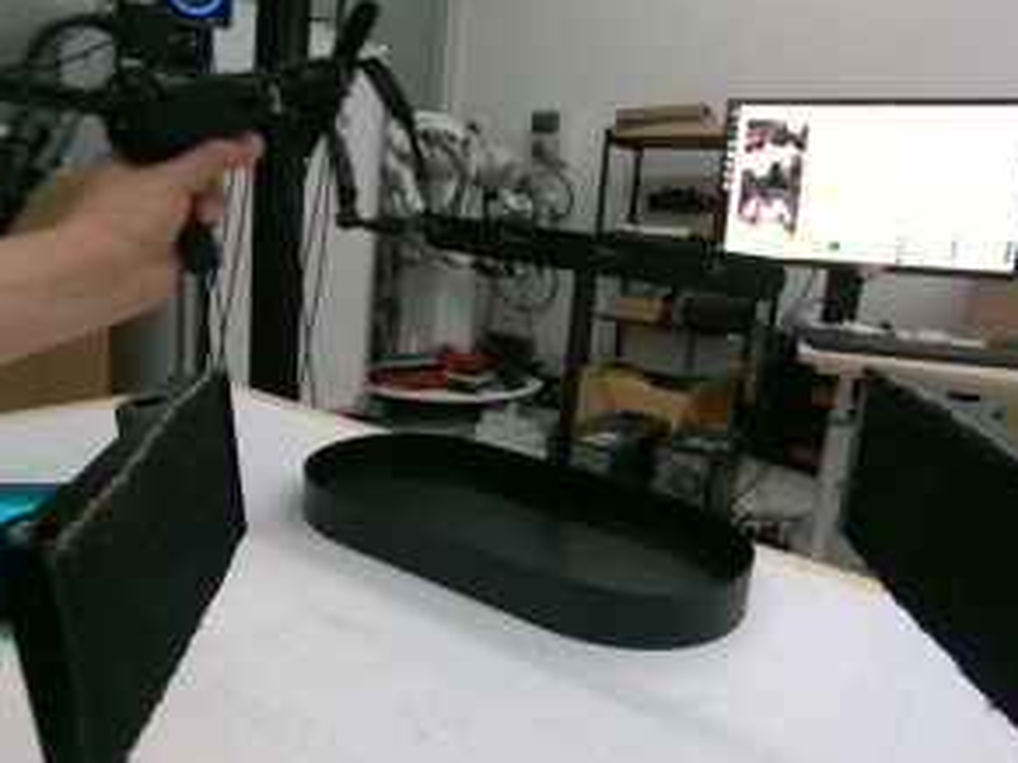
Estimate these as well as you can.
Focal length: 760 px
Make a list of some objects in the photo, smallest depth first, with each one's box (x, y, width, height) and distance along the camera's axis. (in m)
1. cardboard box: [577, 360, 179, 70]; 2.758 m
2. cardboard box: [616, 102, 98, 24]; 2.928 m
3. white desk: [371, 378, 171, 28]; 3.046 m
4. black metal shelf: [595, 130, 182, 234]; 3.118 m
5. cardboard box: [609, 294, 63, 28]; 3.230 m

